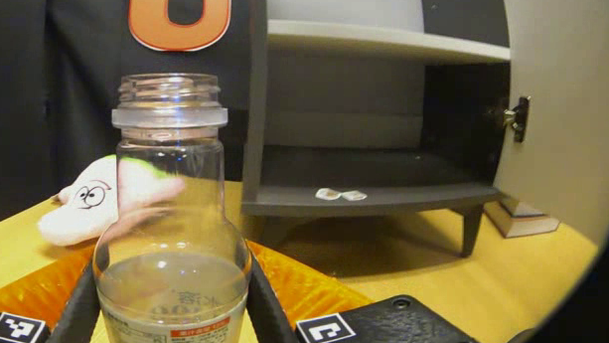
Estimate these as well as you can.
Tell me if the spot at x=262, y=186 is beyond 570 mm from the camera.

No.

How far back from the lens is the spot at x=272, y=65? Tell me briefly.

The spot at x=272, y=65 sits about 500 mm away.

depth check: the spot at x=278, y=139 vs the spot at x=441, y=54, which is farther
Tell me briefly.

The more distant is the spot at x=278, y=139.

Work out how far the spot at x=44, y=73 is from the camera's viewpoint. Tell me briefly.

The camera is 558 mm from the spot at x=44, y=73.

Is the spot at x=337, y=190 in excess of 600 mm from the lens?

No.

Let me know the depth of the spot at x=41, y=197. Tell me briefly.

The spot at x=41, y=197 sits about 639 mm away.

